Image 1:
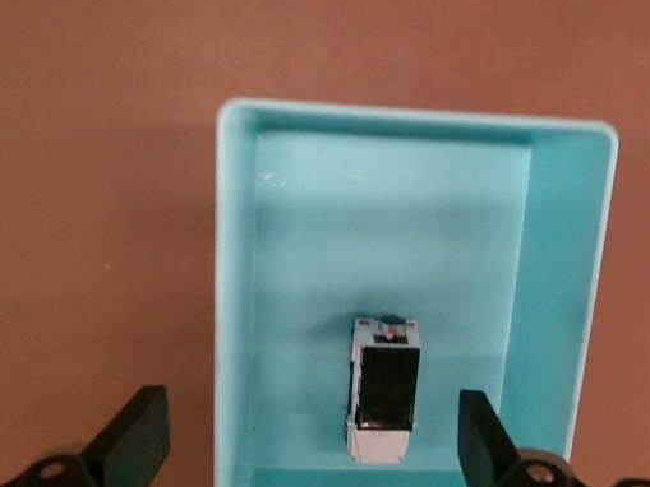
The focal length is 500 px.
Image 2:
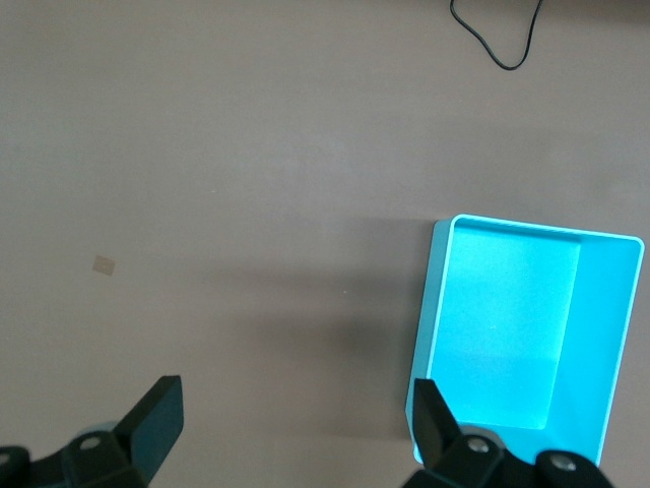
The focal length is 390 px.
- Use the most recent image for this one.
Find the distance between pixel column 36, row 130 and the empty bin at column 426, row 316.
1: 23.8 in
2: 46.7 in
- 1
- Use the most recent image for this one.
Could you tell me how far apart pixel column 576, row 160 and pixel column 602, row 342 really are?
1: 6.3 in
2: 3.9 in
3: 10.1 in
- 3
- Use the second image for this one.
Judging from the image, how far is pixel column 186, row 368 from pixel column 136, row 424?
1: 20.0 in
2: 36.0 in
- 1
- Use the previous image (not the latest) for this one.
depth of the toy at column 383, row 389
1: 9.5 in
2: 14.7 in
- 2
